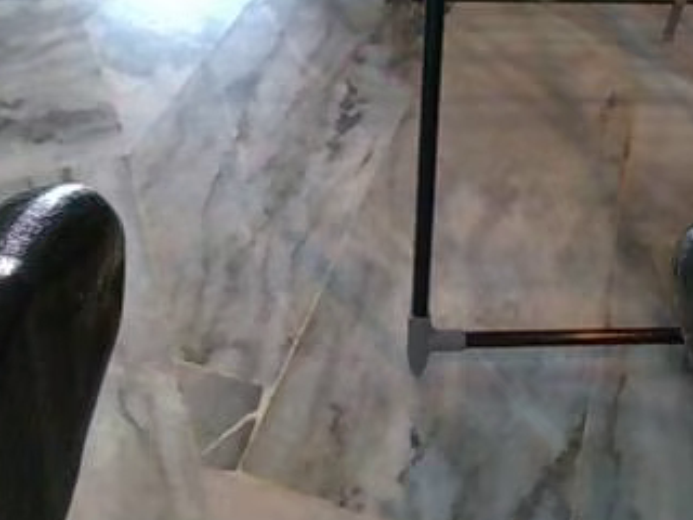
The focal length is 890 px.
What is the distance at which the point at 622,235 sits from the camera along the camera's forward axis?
3.378ft

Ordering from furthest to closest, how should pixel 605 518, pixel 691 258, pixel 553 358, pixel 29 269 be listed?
1. pixel 553 358
2. pixel 605 518
3. pixel 691 258
4. pixel 29 269

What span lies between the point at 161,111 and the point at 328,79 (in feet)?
0.758

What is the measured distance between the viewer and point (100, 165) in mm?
1068

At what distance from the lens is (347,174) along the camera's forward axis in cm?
107.5

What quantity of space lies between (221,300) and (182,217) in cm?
13.0

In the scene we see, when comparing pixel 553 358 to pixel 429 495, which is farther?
pixel 553 358

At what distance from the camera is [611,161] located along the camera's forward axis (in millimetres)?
1108

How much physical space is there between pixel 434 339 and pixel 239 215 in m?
0.291

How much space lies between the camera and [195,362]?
2.943ft

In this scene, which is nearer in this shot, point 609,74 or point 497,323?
point 497,323

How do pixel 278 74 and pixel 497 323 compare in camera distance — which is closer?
pixel 497 323

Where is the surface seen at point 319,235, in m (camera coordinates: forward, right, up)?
(1.012, -0.032, 0.029)

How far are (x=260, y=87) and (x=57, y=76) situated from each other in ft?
0.908

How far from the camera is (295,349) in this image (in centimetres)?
91.3

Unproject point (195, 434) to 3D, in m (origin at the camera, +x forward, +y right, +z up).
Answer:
(0.850, -0.144, -0.166)

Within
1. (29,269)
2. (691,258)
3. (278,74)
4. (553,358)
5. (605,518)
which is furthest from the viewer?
(278,74)

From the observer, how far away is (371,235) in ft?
3.329

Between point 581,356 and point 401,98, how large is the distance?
0.439 meters

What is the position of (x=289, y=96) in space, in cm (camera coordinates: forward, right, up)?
(116.4, -7.8, 22.0)

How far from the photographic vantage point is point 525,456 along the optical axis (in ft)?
2.786

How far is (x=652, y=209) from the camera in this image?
1.057 metres

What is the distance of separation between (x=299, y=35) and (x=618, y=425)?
0.704m
